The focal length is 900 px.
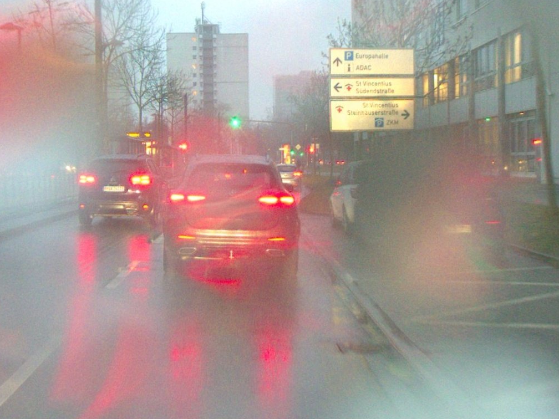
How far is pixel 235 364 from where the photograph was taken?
1118 centimetres

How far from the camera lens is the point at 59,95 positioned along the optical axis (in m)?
30.0

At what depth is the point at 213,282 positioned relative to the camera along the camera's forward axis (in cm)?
1132

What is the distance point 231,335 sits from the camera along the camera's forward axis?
11259mm

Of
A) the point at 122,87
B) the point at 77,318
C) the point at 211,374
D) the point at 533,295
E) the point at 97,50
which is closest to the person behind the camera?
the point at 77,318

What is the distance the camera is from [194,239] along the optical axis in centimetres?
1126

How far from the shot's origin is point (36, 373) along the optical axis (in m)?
6.63

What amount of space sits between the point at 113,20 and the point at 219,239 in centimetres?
3220

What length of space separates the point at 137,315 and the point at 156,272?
0.56 meters

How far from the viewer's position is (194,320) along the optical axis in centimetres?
1116

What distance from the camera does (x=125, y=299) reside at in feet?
36.0

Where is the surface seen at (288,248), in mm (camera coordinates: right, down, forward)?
(108, 470, 11387)

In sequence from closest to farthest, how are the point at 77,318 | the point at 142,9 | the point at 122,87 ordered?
the point at 77,318, the point at 142,9, the point at 122,87

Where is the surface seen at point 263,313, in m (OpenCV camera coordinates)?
(-0.20, 1.25, 11.30)

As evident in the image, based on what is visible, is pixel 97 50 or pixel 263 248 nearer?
pixel 263 248

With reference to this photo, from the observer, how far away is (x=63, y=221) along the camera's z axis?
20117 mm

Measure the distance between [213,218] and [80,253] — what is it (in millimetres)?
9536

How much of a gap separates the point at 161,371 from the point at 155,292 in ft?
3.02

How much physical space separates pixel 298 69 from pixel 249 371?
18188mm

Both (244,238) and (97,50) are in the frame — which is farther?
(97,50)

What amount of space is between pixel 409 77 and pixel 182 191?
18.3 m

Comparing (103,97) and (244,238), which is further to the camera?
(103,97)

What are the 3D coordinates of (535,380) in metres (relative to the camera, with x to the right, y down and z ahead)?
(1.81, 1.15, 6.48)
